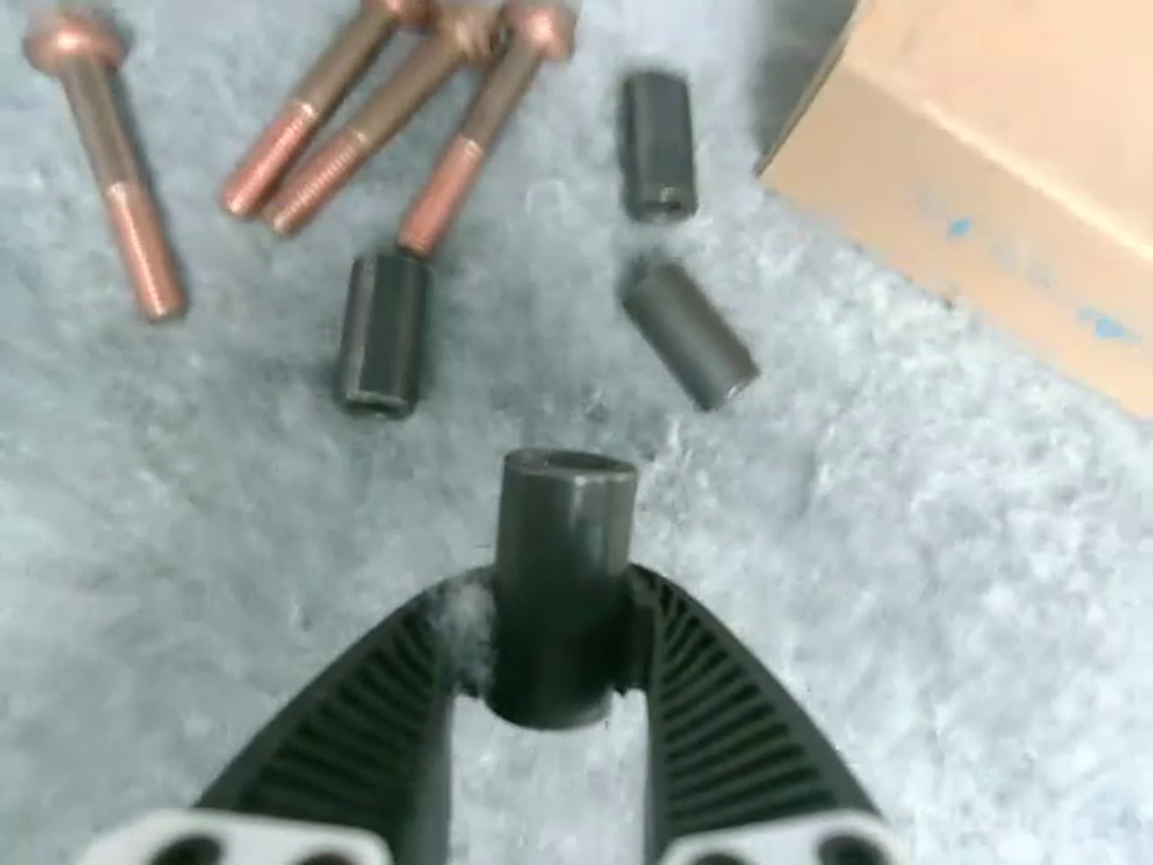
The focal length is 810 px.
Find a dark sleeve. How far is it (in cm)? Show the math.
Location: (562, 514)
Opposite edges: (497, 585), (630, 595)
Size in pixels = √((630 - 497)² + (595 - 585)²) = 133 px
Actual size ≈ 1.9 cm
Distance from the camera = focal length × actual size / size in pixels = 810 × 1.9 / 133 = 11.6 cm
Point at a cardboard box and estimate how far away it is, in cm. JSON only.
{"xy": [1009, 163], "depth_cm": 16.8}
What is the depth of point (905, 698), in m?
0.19
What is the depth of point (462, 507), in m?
0.18
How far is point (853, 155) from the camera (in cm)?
18.9
